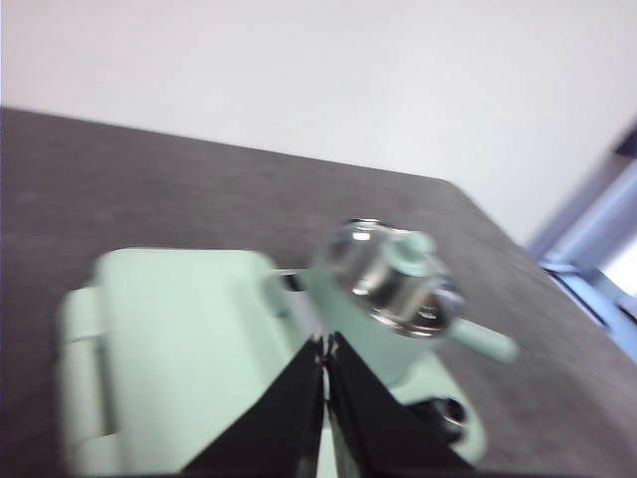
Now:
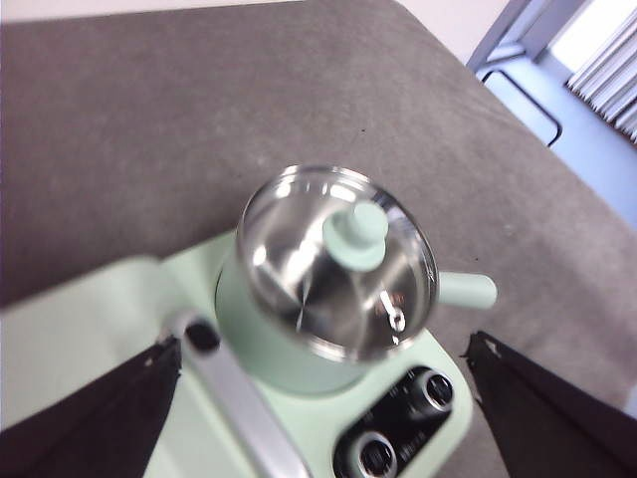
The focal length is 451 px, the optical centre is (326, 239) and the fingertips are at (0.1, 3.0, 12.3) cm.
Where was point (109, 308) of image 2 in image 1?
[229, 267]
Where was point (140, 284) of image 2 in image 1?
[251, 262]
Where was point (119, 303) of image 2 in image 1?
[236, 268]
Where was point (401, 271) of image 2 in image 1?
[437, 288]
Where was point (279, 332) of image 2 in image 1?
[347, 298]
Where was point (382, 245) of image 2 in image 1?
[426, 264]
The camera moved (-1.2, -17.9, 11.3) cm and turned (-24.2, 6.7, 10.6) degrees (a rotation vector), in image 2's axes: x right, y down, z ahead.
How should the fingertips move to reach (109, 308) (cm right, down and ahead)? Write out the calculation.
In image 1: (229, 267)
Lens distortion: small
With the camera's turn undone = (229, 267) rotated by (24.2, -6.7, -10.6) degrees = (153, 93)
Parallax in y = 93 - 308 = -215 px
Pixels from centre = 93 - 239 = -146 px
Depth = (focal length · move down - pixels from centre · move ahead) / parallax = (451 · (-17.9) - (-146) · 11.3) / (-215) = (-8072.9 - (-1649.8)) / (-215) = -6423.1 / (-215) = 29.9 cm
Right of the camera ≈ -14.2 cm
Down from the camera ≈ 4.5 cm
Offset = (right, down, depth) - fingertips = (-14.2, 4.5, 29.9) - (0.1, 3.0, 12.3) = (-14.3, 1.5, 17.6) cm
If I closed now, would that point be between the fingertips? no
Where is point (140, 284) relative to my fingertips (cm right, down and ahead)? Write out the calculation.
In image 1: (251, 262)
Lens distortion: small
With the camera's turn undone = (251, 262) rotated by (24.2, -6.7, -10.6) degrees = (175, 83)
Parallax in y = 83 - 284 = -201 px
Pixels from centre = 83 - 239 = -156 px
Depth = (focal length · move down - pixels from centre · move ahead) / parallax = (451 · (-17.9) - (-156) · 11.3) / (-201) = (-8072.9 - (-1762.8)) / (-201) = -6310.1 / (-201) = 31.4 cm
Right of the camera ≈ -12.8 cm
Down from the camera ≈ 3.1 cm
Offset = (right, down, depth) - fingertips = (-12.8, 3.1, 31.4) - (0.1, 3.0, 12.3) = (-12.9, 0.1, 19.1) cm
If I closed now, would that point be between the fingertips? no
